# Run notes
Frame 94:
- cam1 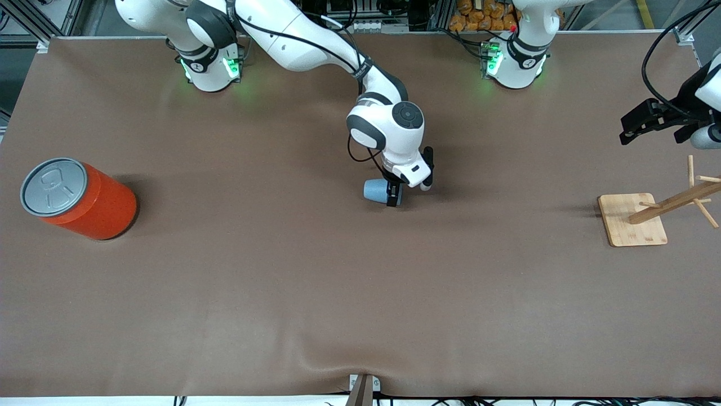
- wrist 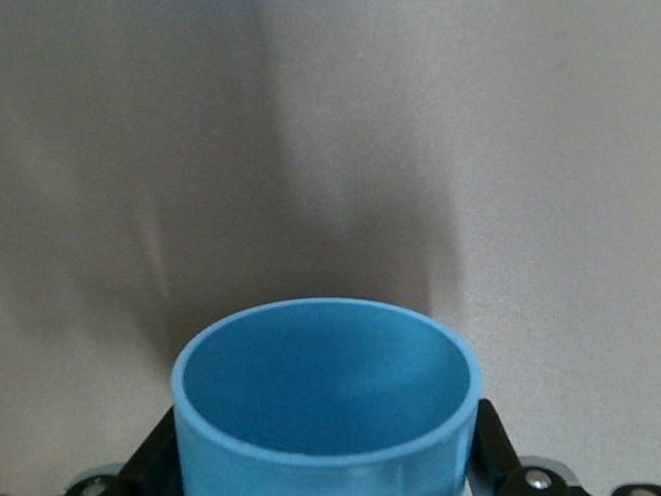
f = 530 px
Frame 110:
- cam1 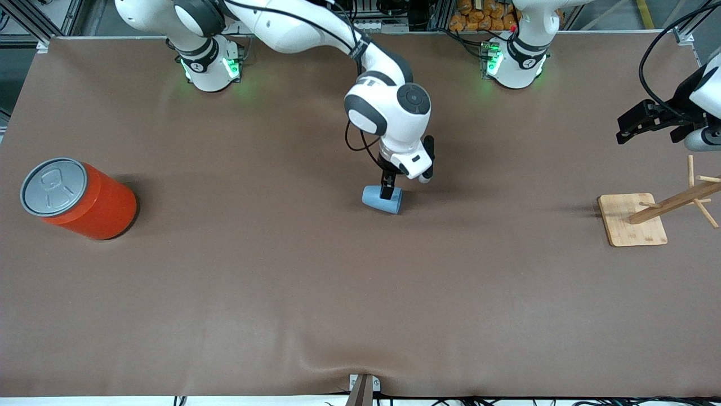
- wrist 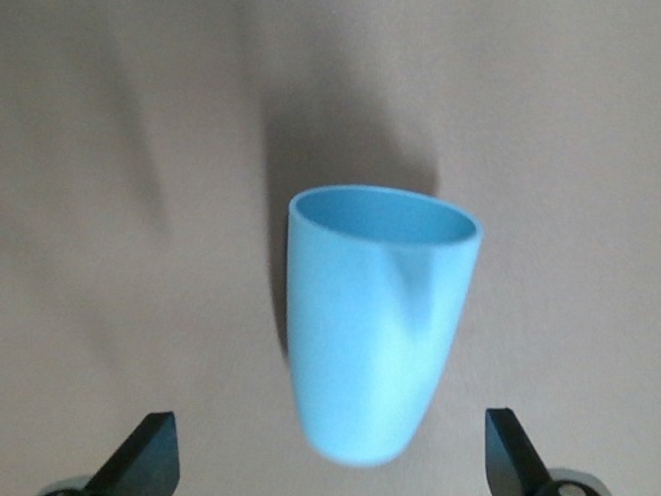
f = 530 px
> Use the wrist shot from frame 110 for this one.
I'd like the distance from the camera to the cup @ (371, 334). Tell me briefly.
Estimated at 19.0 centimeters.
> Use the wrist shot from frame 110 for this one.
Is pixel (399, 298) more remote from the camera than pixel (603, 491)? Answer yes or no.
no
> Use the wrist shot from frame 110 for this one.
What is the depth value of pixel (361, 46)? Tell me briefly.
That's 23.1 centimeters.
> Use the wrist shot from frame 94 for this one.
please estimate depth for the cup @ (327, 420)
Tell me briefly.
Estimated at 17.5 centimeters.
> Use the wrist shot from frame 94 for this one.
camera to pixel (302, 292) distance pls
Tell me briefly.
Roughly 17.4 centimeters.
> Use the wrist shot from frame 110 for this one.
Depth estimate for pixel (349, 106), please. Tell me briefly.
About 23.8 centimeters.
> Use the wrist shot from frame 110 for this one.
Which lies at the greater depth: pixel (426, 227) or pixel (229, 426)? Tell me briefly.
Farther: pixel (229, 426)
